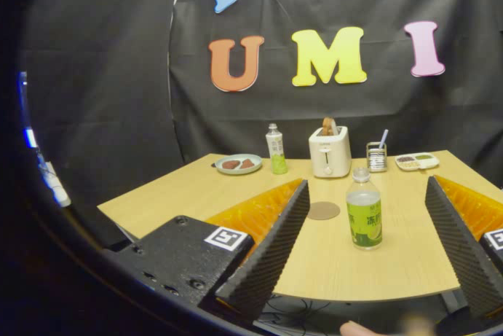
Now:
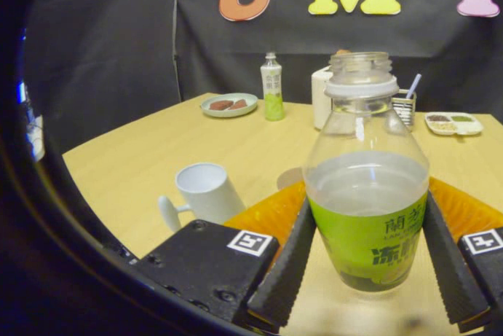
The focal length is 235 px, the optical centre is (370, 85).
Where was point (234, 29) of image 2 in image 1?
[227, 99]
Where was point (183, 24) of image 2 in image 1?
[177, 91]
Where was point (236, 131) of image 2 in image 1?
[251, 185]
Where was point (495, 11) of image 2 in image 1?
[441, 69]
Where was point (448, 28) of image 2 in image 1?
[406, 88]
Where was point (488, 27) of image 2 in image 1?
[438, 81]
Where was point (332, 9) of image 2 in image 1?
[311, 81]
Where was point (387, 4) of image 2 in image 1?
[356, 74]
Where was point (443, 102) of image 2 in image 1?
[408, 147]
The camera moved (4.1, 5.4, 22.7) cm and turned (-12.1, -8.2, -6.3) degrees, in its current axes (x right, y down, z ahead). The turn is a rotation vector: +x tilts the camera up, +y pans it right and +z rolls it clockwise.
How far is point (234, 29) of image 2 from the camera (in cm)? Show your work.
Same point in image 1: (227, 99)
Lens distortion: too large to triangulate
Depth by eye ≈ 84.9 cm
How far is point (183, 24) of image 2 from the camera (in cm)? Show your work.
Same point in image 1: (177, 91)
Lens distortion: too large to triangulate
Depth by eye ≈ 84.9 cm
